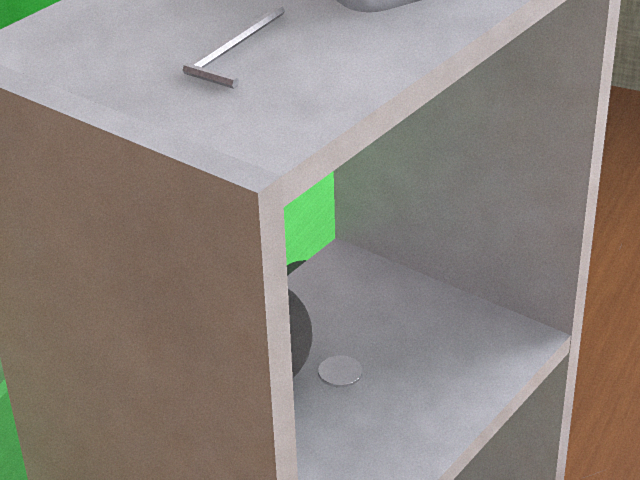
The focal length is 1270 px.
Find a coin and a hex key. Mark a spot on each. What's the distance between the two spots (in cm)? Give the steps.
Coin: pixel (340, 371), depth ≈ 65.3 cm
Hex key: pixel (225, 47), depth ≈ 46.9 cm
Difference across the image ≈ 14.6 cm
Depth difference = 65.3 - 46.9 = 18.4 cm
Straight-line distance = √(difference across the image² + depth difference²) = √(14.6² + 18.4²) = 23.5 cm
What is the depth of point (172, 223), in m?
0.43
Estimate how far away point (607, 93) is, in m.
0.60
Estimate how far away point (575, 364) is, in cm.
69.5
